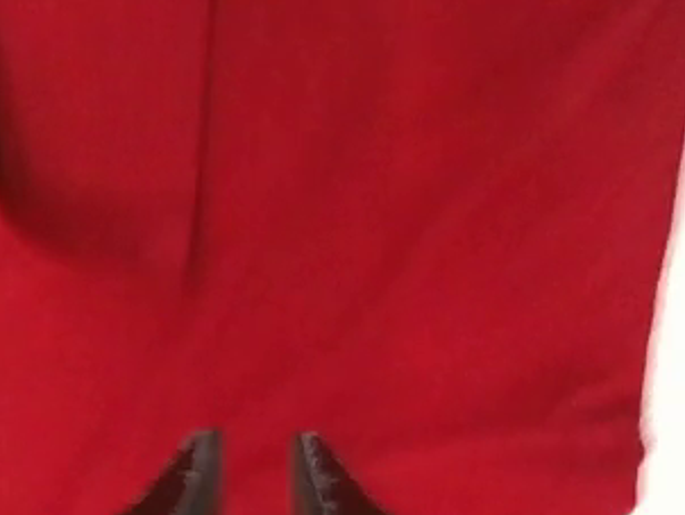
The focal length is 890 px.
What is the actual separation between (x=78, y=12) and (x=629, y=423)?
0.22 m

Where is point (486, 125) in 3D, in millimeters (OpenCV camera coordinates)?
(42, -38, 272)

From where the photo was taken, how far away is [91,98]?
0.29 meters

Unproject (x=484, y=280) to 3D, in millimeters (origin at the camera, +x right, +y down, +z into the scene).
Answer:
(43, 8, 277)

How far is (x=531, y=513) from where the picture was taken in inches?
11.24

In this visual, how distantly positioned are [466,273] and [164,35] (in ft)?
0.39

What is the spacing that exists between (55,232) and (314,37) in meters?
0.11

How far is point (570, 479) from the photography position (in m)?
0.28

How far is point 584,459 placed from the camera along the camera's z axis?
28.1 cm

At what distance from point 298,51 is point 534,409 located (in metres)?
0.13

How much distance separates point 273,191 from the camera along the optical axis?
0.28m

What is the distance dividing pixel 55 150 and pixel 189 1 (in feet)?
0.21

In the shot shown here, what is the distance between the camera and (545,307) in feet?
0.91

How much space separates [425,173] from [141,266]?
9.7 centimetres

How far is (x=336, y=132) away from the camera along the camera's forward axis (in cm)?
28.0

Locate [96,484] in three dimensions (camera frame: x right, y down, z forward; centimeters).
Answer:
(-9.0, 8.3, 31.2)

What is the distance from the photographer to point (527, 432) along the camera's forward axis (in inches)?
11.12

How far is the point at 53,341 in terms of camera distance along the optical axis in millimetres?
302
